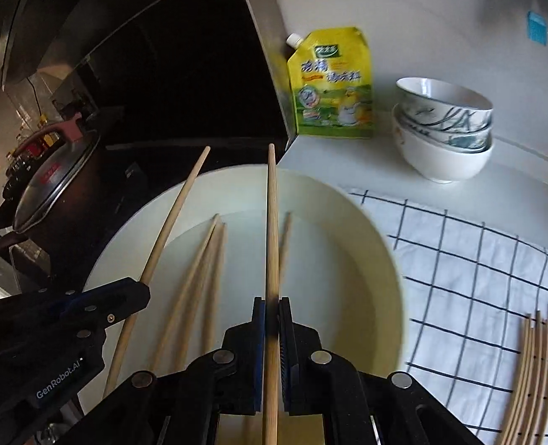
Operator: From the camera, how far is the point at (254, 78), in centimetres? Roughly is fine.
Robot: 32 cm
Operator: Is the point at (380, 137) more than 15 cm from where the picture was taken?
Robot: Yes
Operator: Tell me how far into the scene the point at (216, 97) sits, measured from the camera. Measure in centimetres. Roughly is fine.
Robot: 38 cm
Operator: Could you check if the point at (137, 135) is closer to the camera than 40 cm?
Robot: No
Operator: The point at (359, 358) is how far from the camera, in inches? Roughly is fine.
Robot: 7 in
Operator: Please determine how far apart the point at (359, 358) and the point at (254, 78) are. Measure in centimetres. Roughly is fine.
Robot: 36 cm
